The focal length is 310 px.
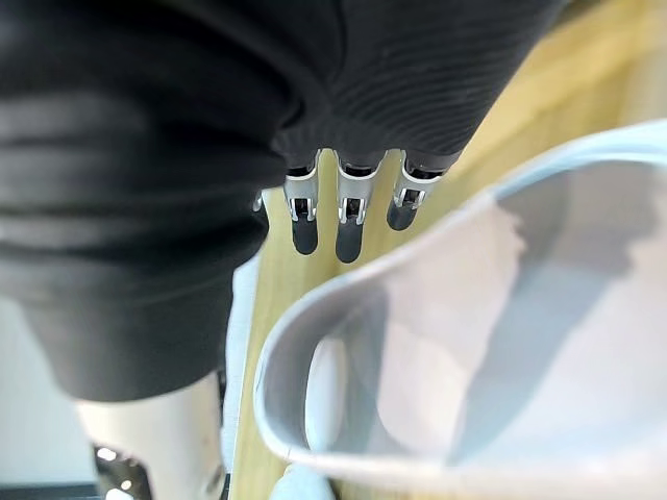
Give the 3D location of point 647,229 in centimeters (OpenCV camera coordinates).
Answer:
(11.7, -1.2, 11.3)

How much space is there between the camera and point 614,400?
111 millimetres

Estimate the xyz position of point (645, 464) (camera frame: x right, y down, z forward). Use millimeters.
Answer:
(105, 67, 99)

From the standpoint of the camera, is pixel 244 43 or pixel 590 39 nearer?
pixel 244 43

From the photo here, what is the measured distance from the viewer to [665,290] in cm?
11.0

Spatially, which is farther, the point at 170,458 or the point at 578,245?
the point at 578,245

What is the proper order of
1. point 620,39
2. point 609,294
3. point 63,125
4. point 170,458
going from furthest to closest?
point 620,39
point 609,294
point 170,458
point 63,125

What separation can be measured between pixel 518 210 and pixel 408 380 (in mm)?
97

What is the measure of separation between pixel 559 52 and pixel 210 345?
0.687 ft

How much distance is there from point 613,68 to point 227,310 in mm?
199

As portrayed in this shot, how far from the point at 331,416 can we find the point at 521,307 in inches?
5.10

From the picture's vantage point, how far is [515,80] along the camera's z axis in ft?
0.559

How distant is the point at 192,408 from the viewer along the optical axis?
0.060 m

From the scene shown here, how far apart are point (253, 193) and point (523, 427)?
0.144 meters

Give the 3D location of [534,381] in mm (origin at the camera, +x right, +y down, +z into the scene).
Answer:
(86, 50, 129)

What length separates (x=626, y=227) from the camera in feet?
0.374

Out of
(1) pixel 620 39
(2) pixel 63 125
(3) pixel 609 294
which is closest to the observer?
(2) pixel 63 125

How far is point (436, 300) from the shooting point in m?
0.156

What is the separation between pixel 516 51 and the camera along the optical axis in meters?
0.054

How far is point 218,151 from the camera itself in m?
0.044

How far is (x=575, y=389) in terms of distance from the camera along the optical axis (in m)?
0.119

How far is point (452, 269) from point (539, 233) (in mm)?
38

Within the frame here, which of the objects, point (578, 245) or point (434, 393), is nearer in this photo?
point (578, 245)
